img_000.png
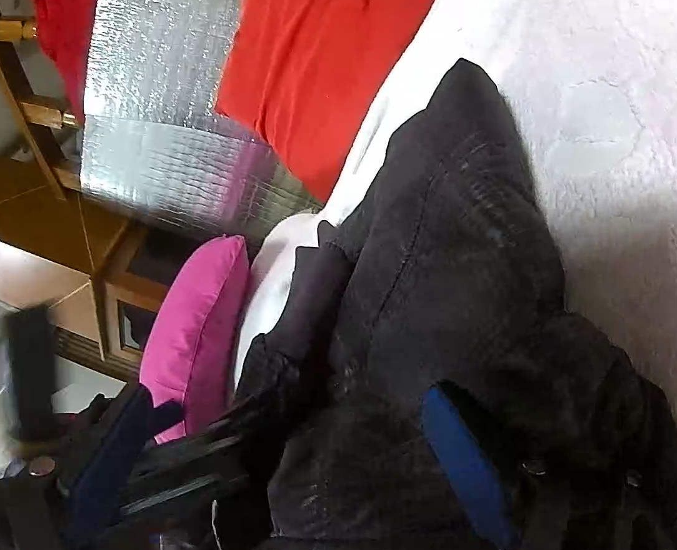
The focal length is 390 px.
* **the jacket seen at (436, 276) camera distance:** 15 cm.
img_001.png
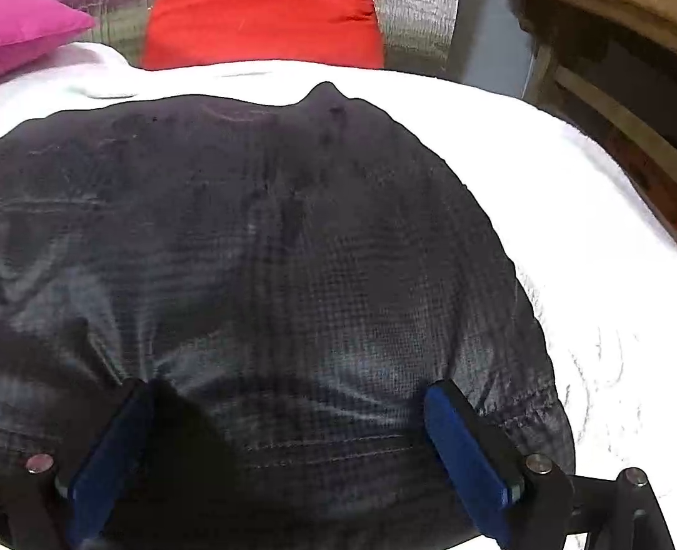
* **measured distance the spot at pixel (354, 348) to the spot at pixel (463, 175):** 23 cm.
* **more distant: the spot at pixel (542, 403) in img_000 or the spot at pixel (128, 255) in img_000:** The spot at pixel (128, 255) in img_000.
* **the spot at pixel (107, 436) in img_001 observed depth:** 7 cm.
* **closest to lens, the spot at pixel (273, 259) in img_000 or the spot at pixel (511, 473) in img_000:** The spot at pixel (511, 473) in img_000.
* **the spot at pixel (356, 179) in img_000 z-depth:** 43 cm.
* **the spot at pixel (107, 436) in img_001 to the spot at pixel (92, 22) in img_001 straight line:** 49 cm.
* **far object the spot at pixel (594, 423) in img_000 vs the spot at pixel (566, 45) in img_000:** The spot at pixel (566, 45) in img_000.
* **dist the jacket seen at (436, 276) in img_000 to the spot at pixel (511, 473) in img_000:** 9 cm.
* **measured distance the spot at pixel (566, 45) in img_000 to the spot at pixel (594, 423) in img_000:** 16 cm.
